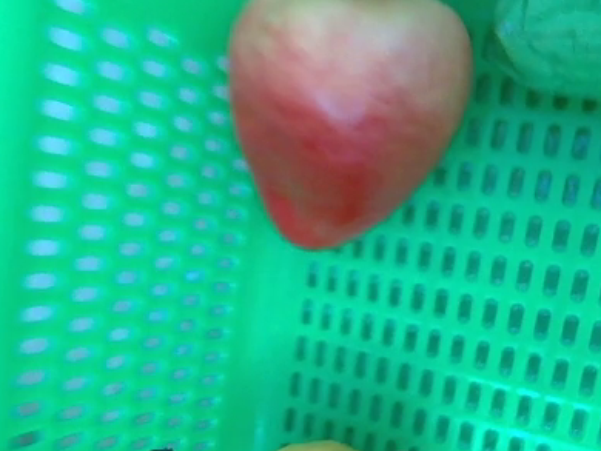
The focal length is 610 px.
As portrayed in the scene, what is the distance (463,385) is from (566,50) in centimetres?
8.9

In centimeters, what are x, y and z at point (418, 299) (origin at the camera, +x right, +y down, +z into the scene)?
(3.4, 2.1, 17.5)

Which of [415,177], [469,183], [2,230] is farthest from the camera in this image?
[469,183]

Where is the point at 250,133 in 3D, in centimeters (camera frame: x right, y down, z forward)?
(-1.2, -2.2, 14.9)

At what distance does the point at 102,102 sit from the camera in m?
0.135

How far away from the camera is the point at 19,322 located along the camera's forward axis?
0.125 m

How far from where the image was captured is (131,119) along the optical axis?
0.463 feet

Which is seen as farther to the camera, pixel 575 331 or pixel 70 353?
pixel 575 331

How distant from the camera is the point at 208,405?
0.177 metres

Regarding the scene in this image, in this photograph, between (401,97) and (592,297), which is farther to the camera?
(592,297)

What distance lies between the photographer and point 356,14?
127mm

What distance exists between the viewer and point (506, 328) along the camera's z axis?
163 millimetres

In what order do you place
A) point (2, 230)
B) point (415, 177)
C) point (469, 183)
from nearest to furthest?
point (2, 230) → point (415, 177) → point (469, 183)

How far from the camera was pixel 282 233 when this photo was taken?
173 millimetres

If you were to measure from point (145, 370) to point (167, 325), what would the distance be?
0.043 feet

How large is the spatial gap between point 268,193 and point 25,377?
74 millimetres

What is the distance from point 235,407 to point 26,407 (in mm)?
71

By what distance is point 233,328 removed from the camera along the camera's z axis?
18.1 centimetres

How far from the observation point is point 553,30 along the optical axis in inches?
5.09

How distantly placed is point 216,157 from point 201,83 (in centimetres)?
2.0

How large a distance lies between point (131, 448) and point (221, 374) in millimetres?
35

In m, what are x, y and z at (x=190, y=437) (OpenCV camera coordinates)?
(-0.033, 0.063, 0.173)

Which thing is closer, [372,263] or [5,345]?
[5,345]
